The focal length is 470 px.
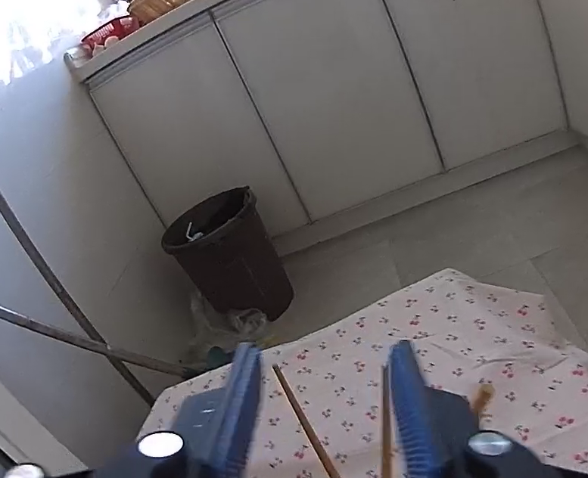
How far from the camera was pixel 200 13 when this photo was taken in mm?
1054

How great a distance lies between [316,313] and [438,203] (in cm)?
49.1

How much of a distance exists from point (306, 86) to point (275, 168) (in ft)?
0.787

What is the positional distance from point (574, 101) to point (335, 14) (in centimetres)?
67.9

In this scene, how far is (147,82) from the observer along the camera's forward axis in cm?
114.1

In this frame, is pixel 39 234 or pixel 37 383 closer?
pixel 37 383

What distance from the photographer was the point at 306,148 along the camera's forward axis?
48.37 inches

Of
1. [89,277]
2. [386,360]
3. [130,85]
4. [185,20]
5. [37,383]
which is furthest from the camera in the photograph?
[130,85]

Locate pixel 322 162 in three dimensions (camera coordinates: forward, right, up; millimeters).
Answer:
(1247, 76, 207)

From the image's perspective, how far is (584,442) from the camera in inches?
12.98

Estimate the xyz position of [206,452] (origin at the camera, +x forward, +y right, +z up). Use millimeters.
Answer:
(77, -16, -38)

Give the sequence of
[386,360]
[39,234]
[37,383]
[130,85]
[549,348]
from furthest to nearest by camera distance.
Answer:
1. [130,85]
2. [39,234]
3. [37,383]
4. [386,360]
5. [549,348]

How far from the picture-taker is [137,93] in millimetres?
1158

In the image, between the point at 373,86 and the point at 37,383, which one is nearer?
the point at 37,383

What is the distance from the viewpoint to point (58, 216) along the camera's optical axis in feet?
2.983

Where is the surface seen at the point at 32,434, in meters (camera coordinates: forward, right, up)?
(0.512, -0.352, -0.257)

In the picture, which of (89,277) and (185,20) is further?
(185,20)

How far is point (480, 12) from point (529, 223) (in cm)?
55.4

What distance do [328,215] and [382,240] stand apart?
0.174 m

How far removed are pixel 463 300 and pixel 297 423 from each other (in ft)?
0.822

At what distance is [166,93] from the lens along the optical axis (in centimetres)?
115.6

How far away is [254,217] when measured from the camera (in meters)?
1.105

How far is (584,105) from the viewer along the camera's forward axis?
1004 mm
